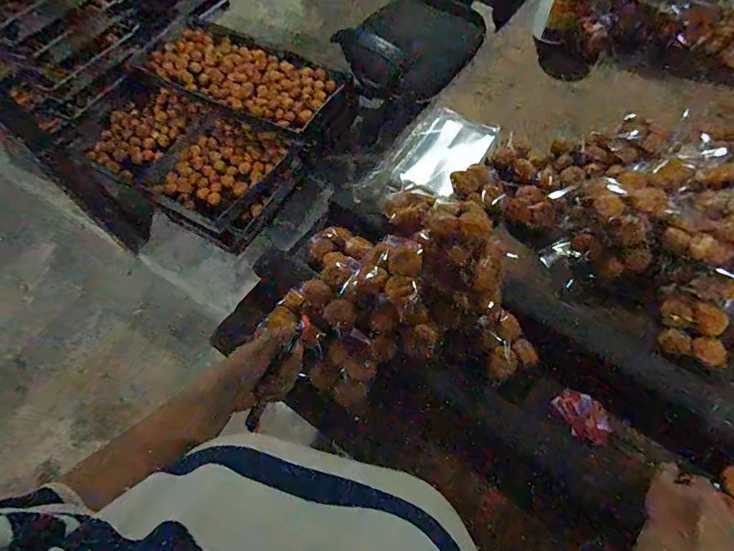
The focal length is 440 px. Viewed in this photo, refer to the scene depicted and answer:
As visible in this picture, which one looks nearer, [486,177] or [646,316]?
[646,316]

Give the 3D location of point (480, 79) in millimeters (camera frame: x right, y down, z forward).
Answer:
(268, -462, 1026)

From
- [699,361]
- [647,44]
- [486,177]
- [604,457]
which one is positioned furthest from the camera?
[647,44]

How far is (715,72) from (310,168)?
966mm

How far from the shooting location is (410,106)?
2.925ft

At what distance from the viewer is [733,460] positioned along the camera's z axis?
0.595m

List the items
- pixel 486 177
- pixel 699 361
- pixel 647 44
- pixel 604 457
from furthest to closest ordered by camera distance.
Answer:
pixel 647 44 > pixel 486 177 > pixel 699 361 > pixel 604 457

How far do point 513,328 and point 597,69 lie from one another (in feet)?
2.454

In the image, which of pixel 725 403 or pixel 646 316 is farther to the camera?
pixel 646 316

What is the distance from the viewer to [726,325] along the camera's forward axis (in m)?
0.691

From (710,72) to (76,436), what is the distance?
141.7cm

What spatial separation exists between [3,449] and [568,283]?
82.5 cm

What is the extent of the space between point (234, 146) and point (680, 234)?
2.490 ft

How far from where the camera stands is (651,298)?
0.725 m

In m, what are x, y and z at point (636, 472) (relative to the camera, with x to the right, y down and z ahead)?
(0.356, 0.260, 0.576)

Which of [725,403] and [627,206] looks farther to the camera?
[627,206]

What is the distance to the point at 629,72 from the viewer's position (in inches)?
39.79

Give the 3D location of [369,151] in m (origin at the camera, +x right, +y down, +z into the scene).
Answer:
(0.005, -0.237, 0.833)

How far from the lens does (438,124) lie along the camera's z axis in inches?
35.22

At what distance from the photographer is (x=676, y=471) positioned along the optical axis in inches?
22.87

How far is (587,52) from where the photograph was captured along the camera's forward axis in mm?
1062

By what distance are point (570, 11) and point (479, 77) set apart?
28.5 centimetres

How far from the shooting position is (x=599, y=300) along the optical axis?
746 millimetres
